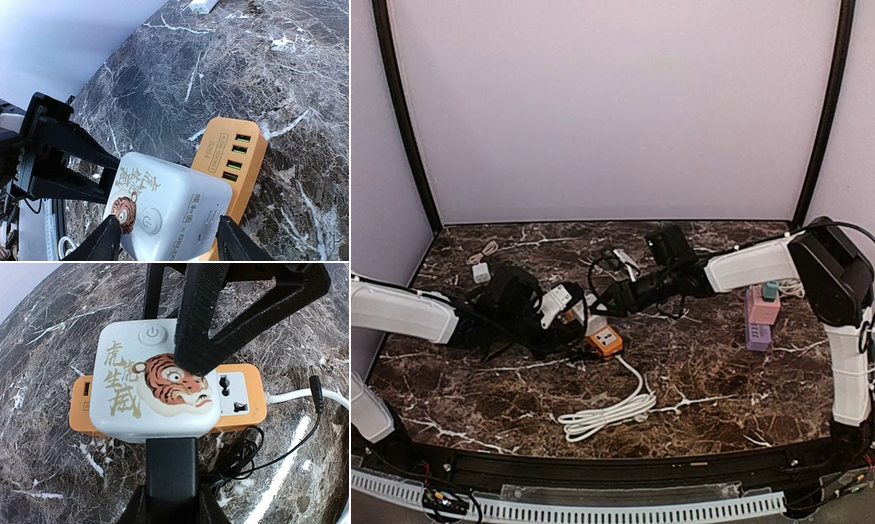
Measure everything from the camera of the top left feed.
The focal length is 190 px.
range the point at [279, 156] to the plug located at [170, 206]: 11 centimeters
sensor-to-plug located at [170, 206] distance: 8 centimeters
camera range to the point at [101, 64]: 55 centimeters
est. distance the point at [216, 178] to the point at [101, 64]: 56 centimeters
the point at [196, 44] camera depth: 27 centimeters
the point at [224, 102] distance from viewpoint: 20 centimeters
